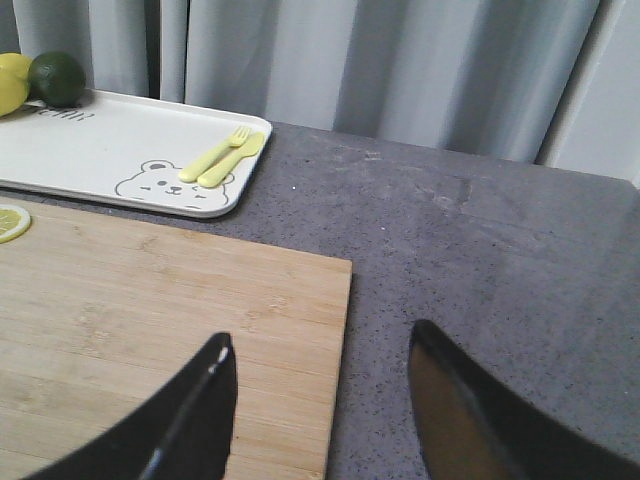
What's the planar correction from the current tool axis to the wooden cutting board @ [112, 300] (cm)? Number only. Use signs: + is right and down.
-15.2, 10.3
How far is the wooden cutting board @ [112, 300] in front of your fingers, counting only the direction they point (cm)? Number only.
21.7
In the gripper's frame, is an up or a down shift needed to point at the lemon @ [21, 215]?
down
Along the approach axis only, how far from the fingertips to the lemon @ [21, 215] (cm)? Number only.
29.7
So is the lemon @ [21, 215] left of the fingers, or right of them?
left
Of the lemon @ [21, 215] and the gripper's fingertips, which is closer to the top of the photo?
the lemon @ [21, 215]
